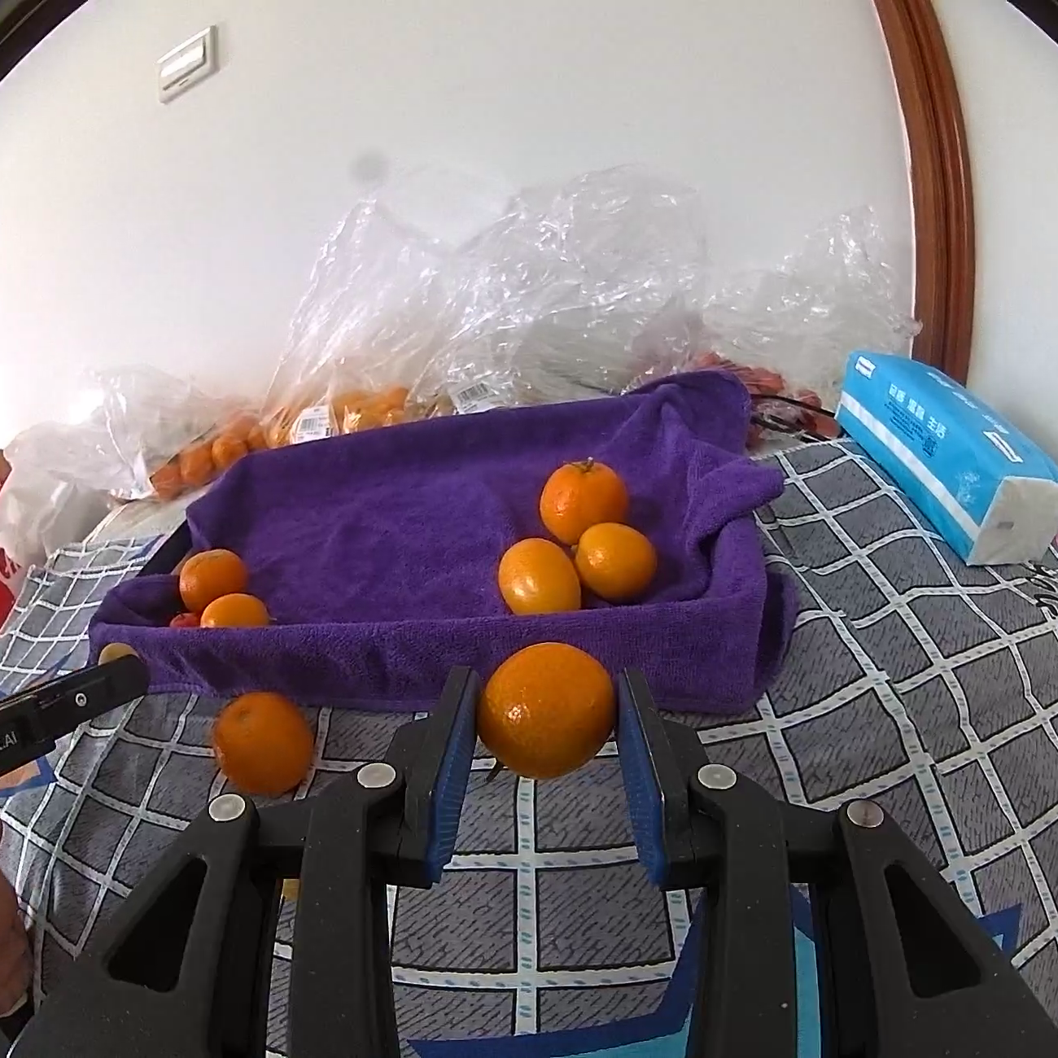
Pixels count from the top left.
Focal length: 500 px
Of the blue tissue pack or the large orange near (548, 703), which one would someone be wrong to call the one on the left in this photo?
The blue tissue pack.
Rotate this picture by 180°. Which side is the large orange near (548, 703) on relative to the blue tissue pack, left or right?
Right.
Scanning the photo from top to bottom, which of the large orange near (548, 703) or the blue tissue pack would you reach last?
The large orange.
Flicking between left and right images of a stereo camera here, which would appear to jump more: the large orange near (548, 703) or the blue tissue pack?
The large orange.
